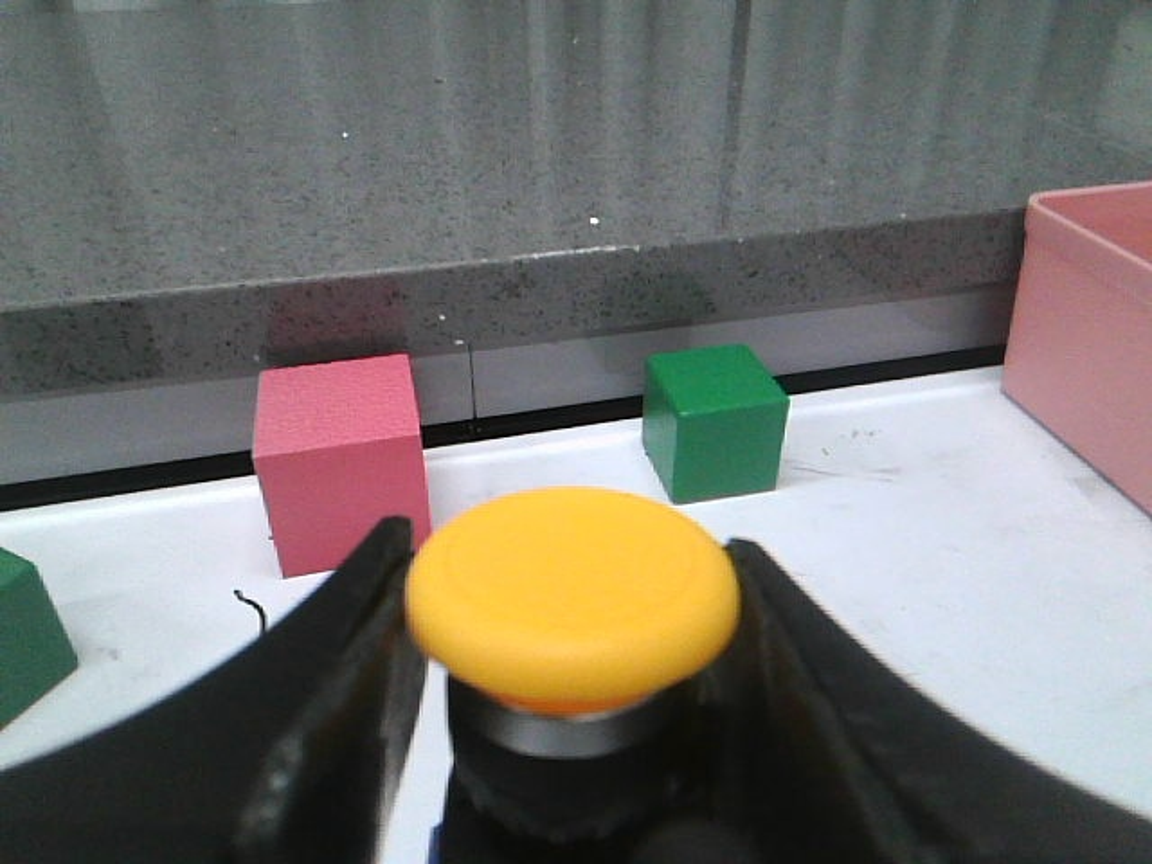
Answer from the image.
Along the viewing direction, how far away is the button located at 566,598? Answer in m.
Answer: approximately 0.096 m
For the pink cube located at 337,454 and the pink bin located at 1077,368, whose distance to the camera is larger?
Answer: the pink bin
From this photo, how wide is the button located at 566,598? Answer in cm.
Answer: approximately 3.7 cm
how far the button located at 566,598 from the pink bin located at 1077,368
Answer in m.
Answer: approximately 0.374 m
